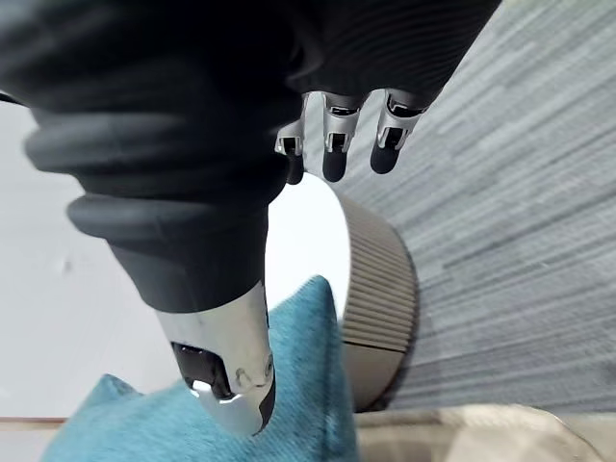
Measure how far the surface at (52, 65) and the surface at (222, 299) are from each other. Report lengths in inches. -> 2.0 in
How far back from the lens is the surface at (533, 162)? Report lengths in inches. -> 22.0 in
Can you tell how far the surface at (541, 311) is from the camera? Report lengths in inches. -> 19.3 in
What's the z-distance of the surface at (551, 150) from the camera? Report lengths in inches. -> 21.3 in
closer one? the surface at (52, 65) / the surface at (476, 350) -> the surface at (52, 65)
